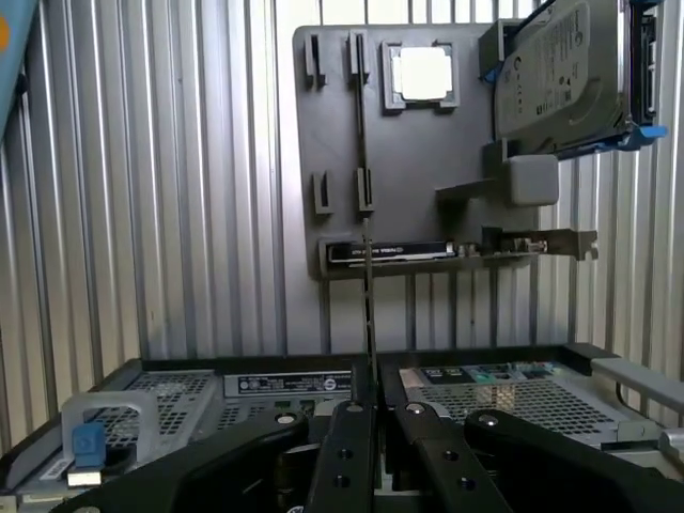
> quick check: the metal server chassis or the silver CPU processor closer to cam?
the metal server chassis
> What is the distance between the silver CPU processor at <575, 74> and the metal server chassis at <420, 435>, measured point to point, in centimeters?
about 26.6 cm
